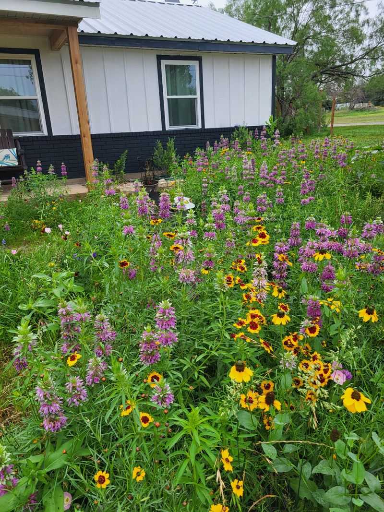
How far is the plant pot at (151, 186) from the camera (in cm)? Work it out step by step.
Edge pixels: (142, 183), (158, 183)
Real size: about 29.3 cm
Size in the image = 158 - 142 = 16 px
Focal length: about 350 px
Distance = focal length * real size / size in the image = 350 * 29.3 / 16 = 640.9 cm
